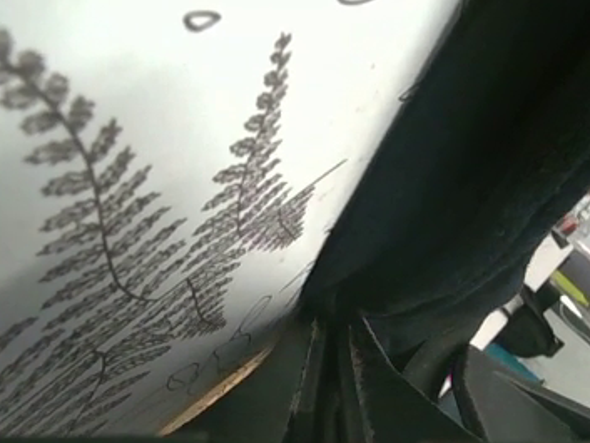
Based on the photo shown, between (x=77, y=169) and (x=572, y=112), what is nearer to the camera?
(x=77, y=169)

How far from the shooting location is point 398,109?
93mm

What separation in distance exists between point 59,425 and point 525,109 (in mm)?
80

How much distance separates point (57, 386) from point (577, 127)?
7.8cm

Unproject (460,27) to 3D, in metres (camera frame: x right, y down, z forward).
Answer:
(0.022, -0.026, 0.086)

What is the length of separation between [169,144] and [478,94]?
5.7 cm

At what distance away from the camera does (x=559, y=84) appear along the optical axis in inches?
3.74

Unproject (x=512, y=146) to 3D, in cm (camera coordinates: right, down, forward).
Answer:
(3.5, -1.2, 10.4)

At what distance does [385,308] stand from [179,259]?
6.9 cm

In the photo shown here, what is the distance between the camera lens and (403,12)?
7.0 cm

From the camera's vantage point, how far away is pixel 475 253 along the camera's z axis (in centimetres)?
12.1

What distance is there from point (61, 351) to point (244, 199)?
25 millimetres

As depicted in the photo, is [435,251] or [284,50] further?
[435,251]

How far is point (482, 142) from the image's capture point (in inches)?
4.08

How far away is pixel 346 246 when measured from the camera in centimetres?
12.2

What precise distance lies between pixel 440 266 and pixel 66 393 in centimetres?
7.4

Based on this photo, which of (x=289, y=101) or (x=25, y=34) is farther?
(x=289, y=101)

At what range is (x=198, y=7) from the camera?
45 millimetres

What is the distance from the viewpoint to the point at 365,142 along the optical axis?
92mm

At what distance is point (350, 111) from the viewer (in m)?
0.079

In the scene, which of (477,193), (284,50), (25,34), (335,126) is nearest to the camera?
(25,34)

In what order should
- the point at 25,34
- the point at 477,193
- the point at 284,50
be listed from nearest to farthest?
the point at 25,34 → the point at 284,50 → the point at 477,193

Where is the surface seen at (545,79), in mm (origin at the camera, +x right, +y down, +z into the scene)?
(37, -21, 95)
